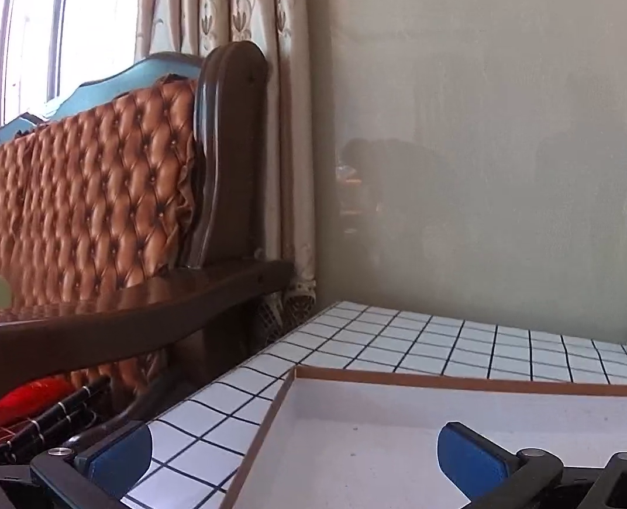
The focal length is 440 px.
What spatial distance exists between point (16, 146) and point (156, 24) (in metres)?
0.450

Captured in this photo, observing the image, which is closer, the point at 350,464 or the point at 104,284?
the point at 350,464

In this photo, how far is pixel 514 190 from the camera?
586mm

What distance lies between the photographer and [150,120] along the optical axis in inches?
24.35

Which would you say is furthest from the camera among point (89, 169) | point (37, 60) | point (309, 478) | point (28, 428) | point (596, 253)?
point (37, 60)

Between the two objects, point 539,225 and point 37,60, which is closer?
point 539,225

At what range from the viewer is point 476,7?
565mm

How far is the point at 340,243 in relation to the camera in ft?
2.348

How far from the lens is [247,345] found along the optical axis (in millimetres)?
621

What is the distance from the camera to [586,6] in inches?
19.10

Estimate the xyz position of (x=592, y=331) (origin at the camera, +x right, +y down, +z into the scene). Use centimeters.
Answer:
(41.4, 9.8, 54.6)

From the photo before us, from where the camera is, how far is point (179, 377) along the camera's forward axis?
54.9 cm

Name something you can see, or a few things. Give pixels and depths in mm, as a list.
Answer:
- white tray (471, 387): 308 mm

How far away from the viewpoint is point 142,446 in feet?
0.369

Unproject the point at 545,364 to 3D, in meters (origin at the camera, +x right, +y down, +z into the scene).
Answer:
(0.269, 0.117, 0.442)

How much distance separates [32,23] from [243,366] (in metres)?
1.910

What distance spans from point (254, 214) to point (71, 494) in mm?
644

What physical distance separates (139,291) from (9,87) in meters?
1.724
